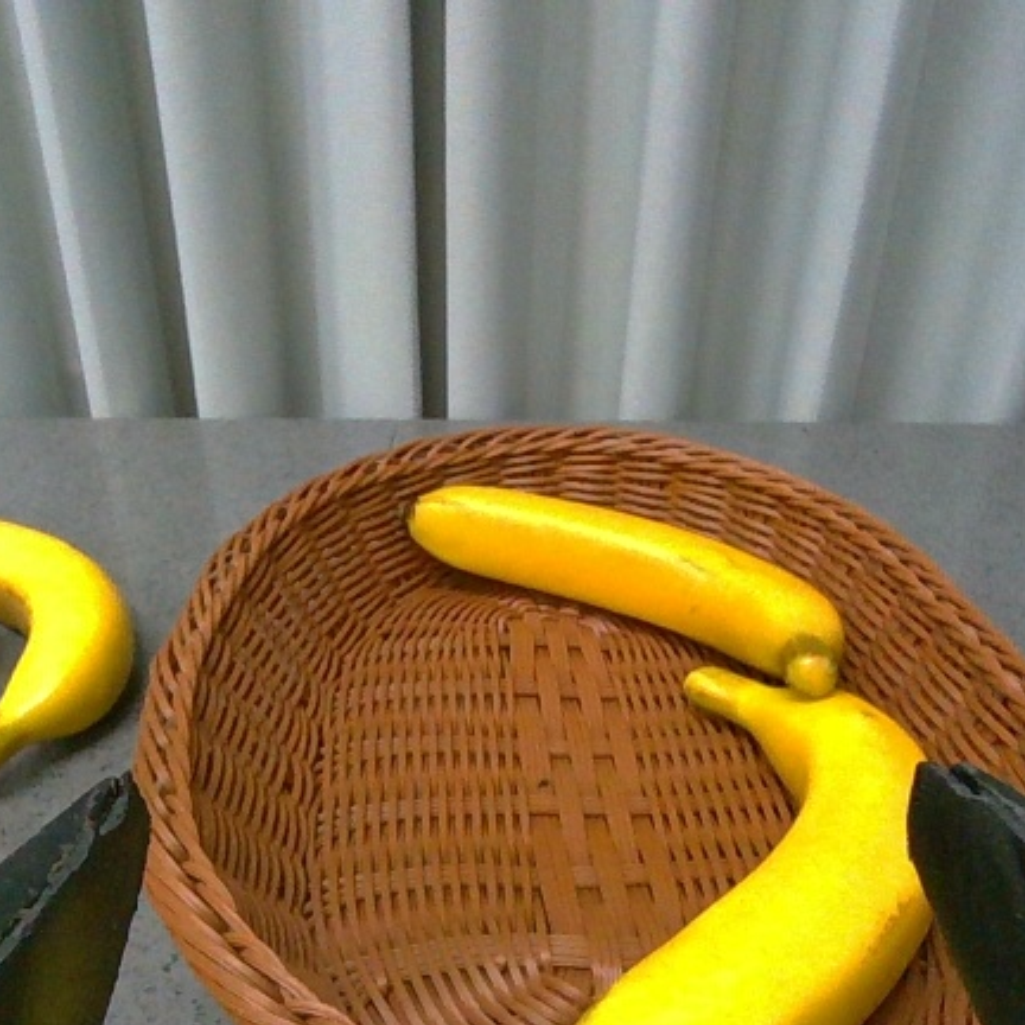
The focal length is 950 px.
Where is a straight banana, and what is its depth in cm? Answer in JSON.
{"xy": [625, 573], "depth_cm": 37.3}
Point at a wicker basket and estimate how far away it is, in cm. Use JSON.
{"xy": [354, 786], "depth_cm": 31.0}
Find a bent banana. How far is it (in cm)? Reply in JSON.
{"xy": [779, 938], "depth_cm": 21.2}
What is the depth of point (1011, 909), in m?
0.09
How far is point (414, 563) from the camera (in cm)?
41.5
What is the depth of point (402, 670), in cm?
36.8
